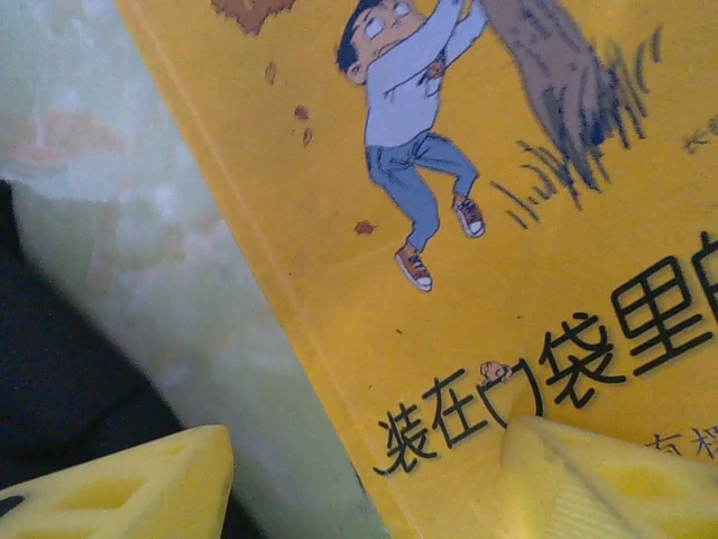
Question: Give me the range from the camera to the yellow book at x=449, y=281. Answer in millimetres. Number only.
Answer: 101

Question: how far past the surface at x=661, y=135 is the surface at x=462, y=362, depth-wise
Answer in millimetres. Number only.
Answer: 22

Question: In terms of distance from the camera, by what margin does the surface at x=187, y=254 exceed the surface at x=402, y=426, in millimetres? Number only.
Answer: 37

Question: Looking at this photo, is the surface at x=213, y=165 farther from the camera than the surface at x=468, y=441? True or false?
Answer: True

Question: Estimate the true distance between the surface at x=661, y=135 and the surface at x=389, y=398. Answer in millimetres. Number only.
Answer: 82

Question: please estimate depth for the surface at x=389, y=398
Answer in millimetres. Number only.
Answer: 112

